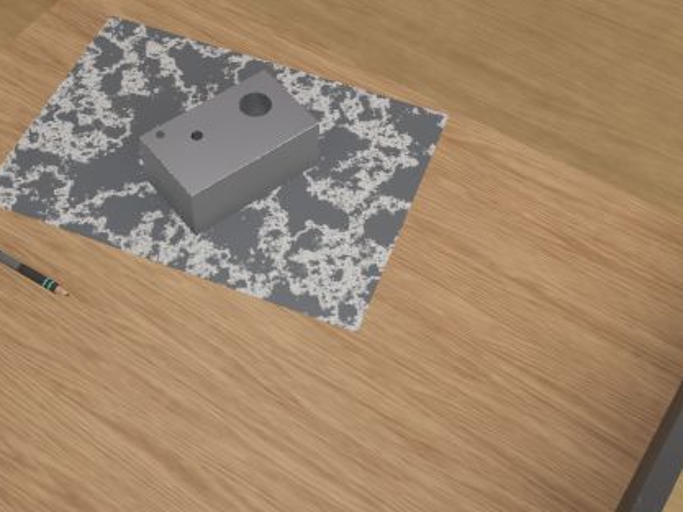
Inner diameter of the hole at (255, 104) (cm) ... 3.7
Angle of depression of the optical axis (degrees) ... 56
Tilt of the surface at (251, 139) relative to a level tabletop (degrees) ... 0
